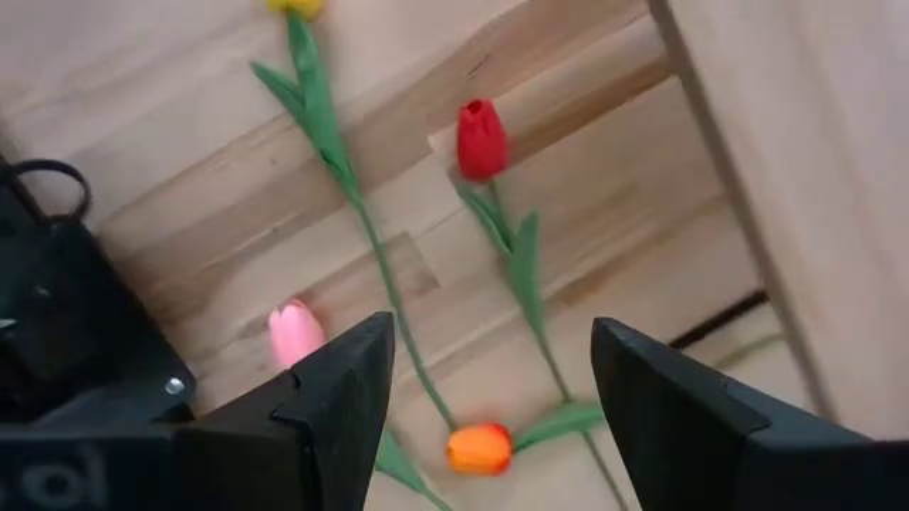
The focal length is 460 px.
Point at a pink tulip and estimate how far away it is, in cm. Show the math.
Position in the image: (298, 334)
Opposite edges: (271, 345), (314, 318)
Size in the image = √((314 − 271)² + (345 − 318)²) = 51 px
True size ≈ 2.9 cm
Distance = focal length × true size ÷ size in the image = 460 × 2.9 ÷ 51 = 26.2 cm
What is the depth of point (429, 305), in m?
0.31
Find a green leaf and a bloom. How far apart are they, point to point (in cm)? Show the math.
Green leaf: pixel (493, 226), depth ≈ 30.8 cm
Bloom: pixel (480, 132), depth ≈ 27.3 cm
Gap across the image ≈ 5.4 cm
Depth gap = 30.8 − 27.3 = 3.5 cm
Straight-line distance = √(gap across the image² + depth gap²) = √(5.4² + 3.5²) = 6.4 cm
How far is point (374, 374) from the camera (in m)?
0.09
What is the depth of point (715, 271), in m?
0.33
